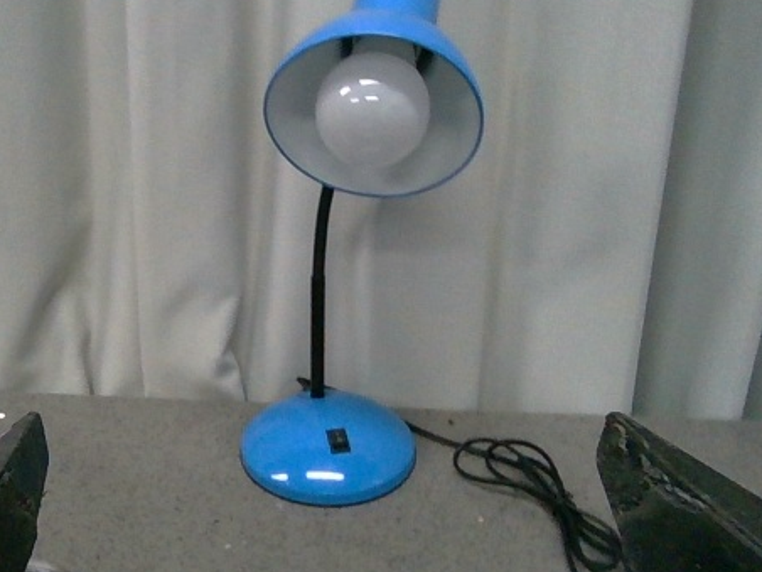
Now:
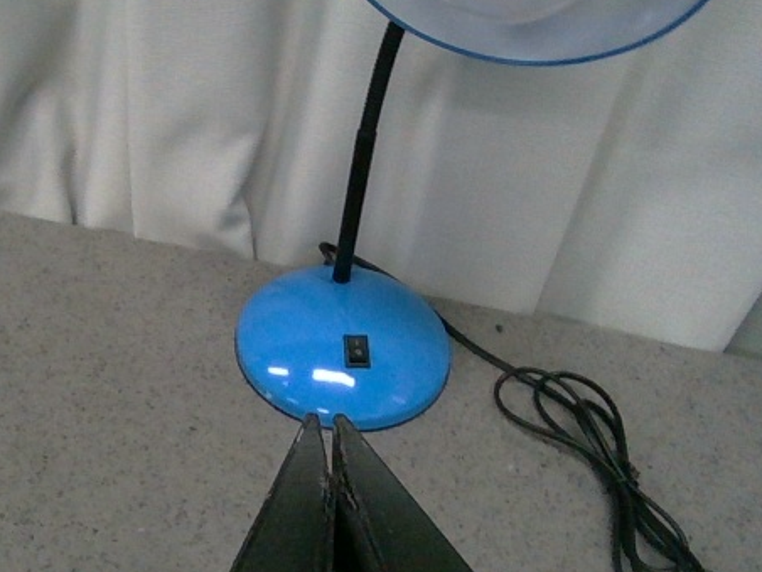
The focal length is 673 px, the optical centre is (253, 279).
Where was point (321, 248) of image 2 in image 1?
[298, 381]
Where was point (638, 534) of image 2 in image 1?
[581, 540]
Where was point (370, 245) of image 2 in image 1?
[338, 373]
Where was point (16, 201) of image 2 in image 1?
[42, 384]
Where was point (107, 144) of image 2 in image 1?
[118, 324]
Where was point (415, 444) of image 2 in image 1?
[398, 508]
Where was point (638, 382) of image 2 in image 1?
[566, 443]
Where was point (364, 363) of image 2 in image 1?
[346, 448]
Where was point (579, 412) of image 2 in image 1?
[522, 466]
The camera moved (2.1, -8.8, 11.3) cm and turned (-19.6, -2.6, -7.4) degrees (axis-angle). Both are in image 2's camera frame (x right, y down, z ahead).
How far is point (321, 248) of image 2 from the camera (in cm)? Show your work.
Same point in image 1: (298, 381)
Lens distortion: small
Corrected for the turn = (298, 381) rotated by (19.6, 2.6, 7.4) degrees = (331, 156)
Shift in y = 156 − 248 = -92 px
Pixels from centre = 156 − 279 = -123 px
Depth = (focal length × move down − pixels from centre × move ahead) / shift = (673 × (-8.8) − (-123) × 11.3) / (-92) = (-5922.4 − (-1389.9)) / (-92) = -4532.5 / (-92) = 49.3 cm
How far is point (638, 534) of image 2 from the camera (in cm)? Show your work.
Same point in image 1: (581, 540)
Lens distortion: small
Corrected for the turn = (581, 540) rotated by (19.6, 2.6, 7.4) degrees = (572, 340)
Shift in y = 340 − 534 = -194 px
Pixels from centre = 340 − 279 = 61 px
Depth = (focal length × move down − pixels from centre × move ahead) / shift = (673 × (-8.8) − 61 × 11.3) / (-194) = (-5922.4 − 689.3) / (-194) = -6611.7 / (-194) = 34.1 cm
